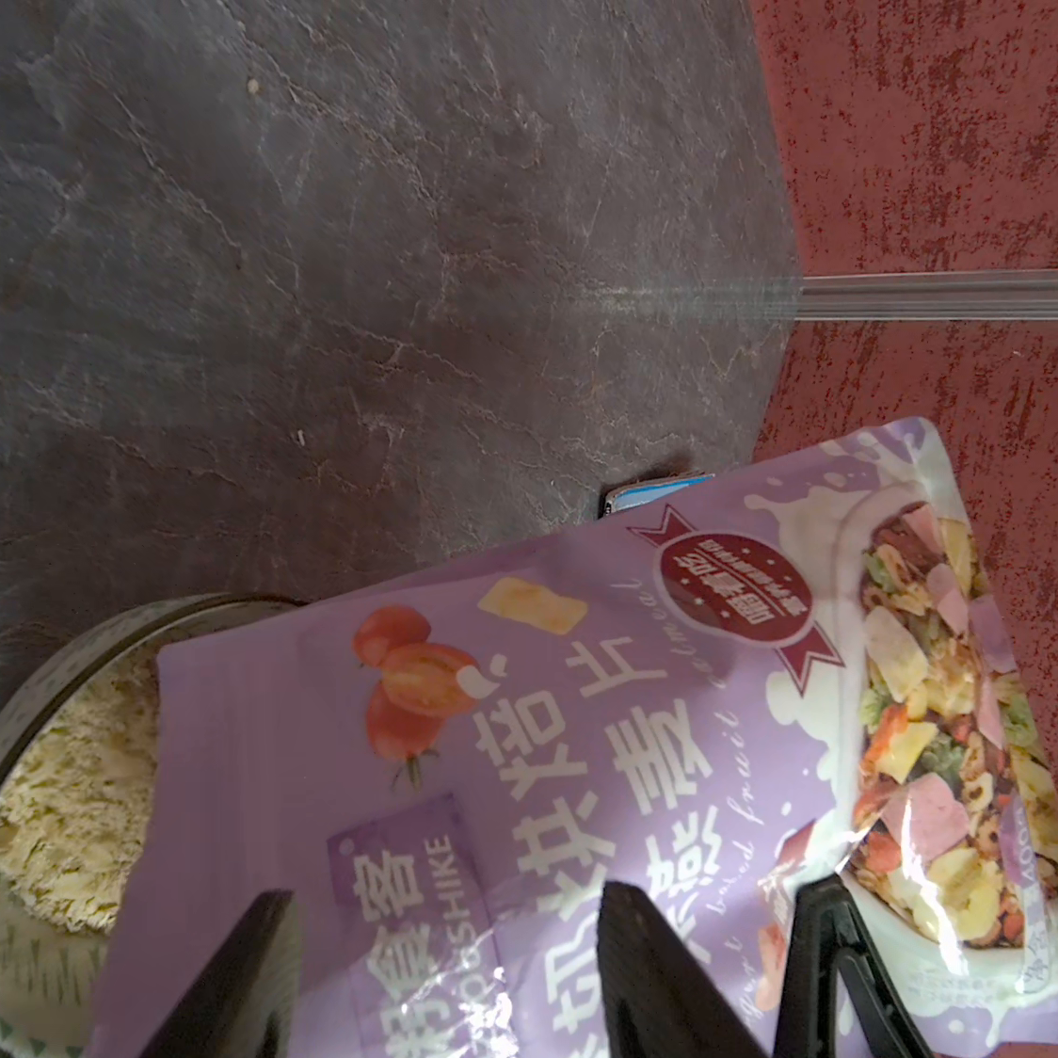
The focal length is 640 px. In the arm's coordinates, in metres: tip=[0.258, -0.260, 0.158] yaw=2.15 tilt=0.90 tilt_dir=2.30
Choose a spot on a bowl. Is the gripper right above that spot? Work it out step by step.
Bowl: pixel (20, 969)
Going straight down, the gripper lands at: (120, 682)
Error right in the image ~ -0.035 m
Error up in the image ~ -0.056 m
Image right, in the arm's axes = (cos(yaw), sin(yaw)) = (cos(2.15), sin(2.15)) = (-0.547, 0.837)
Image up, in the arm's axes = (-sin(yaw), cos(yaw)) = (-0.837, -0.547)
Move = error right * image right + error up * image up = -0.035 * (-0.547, 0.837) + (-0.056) * (-0.837, -0.547) = (0.066, 0.001) m
Goal = tip + move = (0.258, -0.260) + (0.066, 0.001) = (0.324, -0.259) m
Distance to move = sqrt(0.066**2 + 0.001**2) = 0.066 m
Lined up (within 0.02 m)? 0.066 >= 0.02, so no
